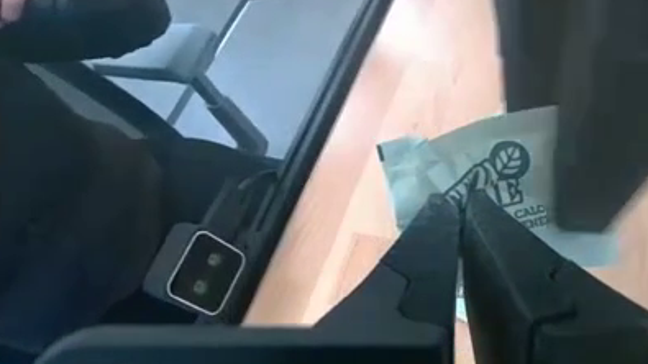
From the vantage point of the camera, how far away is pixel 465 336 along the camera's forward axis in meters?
0.27

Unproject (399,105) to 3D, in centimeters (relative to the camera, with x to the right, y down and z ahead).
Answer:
(5.5, -5.5, 37.7)

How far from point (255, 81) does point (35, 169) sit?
62.87 inches

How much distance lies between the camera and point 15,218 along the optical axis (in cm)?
69.3

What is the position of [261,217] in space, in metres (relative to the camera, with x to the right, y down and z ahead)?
(-0.042, 0.025, 0.394)

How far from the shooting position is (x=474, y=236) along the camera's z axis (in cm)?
8.6

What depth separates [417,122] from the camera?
1.177 feet

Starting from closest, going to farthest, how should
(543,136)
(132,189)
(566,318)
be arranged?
(566,318), (543,136), (132,189)

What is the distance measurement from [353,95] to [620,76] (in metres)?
0.33

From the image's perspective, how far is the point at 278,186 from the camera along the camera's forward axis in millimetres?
406

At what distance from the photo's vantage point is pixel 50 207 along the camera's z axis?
72.7 centimetres

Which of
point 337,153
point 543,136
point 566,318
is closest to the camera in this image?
point 566,318

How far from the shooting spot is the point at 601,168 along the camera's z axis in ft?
0.30

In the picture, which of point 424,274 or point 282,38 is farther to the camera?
point 282,38

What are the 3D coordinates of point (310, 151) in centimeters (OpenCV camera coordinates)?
(-0.8, -2.3, 40.8)

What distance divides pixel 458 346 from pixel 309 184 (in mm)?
167

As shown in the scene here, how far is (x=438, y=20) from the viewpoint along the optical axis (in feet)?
1.31

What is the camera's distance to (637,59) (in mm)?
83

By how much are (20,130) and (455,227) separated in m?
0.71

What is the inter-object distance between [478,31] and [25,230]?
1.972 ft

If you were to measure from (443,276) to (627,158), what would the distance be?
0.05m

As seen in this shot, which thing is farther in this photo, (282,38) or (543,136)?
(282,38)

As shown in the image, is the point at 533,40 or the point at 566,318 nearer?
the point at 566,318
